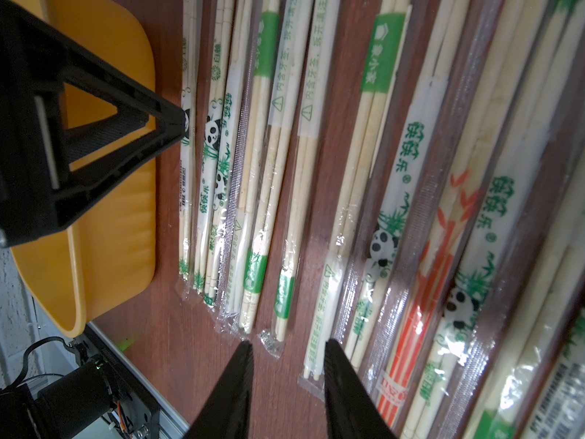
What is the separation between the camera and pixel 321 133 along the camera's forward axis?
12.1 centimetres

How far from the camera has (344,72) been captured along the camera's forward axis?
111 millimetres

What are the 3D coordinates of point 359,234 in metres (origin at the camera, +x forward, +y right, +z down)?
(0.120, 0.033, 0.007)

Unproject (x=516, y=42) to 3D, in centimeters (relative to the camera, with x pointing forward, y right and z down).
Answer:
(8.0, 7.4, -5.4)

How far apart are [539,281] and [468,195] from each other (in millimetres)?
37

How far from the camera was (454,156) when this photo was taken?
94 millimetres

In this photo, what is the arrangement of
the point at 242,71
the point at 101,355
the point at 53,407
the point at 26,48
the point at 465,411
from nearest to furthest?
1. the point at 26,48
2. the point at 465,411
3. the point at 242,71
4. the point at 53,407
5. the point at 101,355

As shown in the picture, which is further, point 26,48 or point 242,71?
point 242,71

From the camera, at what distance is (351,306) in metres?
0.129

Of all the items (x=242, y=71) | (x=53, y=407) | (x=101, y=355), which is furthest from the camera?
(x=101, y=355)

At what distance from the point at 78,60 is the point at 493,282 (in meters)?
0.180

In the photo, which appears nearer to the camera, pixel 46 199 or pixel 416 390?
pixel 46 199

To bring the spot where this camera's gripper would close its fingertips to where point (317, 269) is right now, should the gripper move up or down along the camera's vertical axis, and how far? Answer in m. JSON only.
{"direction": "up", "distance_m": 0.024}

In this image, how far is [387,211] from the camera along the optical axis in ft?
0.361

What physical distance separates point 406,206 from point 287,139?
0.219 ft

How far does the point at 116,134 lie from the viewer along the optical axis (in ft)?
0.444

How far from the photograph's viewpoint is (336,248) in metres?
0.126

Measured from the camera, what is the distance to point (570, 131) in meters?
0.078

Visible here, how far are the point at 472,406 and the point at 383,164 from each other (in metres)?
0.105

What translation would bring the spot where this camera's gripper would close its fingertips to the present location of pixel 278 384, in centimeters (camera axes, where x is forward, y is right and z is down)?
(7.5, -1.1, 5.6)

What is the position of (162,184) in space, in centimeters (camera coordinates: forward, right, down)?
(19.4, -10.2, -2.6)

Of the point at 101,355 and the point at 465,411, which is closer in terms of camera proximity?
the point at 465,411

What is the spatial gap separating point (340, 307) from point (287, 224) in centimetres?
5.2

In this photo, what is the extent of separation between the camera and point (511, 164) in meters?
0.086

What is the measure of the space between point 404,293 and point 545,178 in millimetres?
64

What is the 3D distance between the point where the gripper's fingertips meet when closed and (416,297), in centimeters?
5.9

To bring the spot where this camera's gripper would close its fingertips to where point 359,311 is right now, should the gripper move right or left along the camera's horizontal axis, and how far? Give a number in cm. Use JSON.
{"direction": "right", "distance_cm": 3.3}
